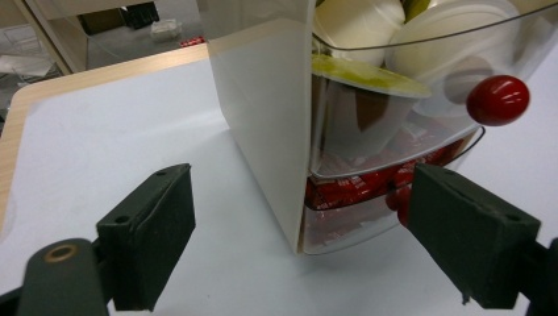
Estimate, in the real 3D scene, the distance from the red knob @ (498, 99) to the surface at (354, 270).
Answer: Around 0.143 m
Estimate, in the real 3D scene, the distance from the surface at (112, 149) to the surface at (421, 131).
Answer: Around 0.271 m
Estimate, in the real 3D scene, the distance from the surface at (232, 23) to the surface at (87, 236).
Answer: Around 0.195 m
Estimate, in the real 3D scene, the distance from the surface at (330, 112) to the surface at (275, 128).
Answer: Around 0.040 m
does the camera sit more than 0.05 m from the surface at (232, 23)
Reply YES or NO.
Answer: YES
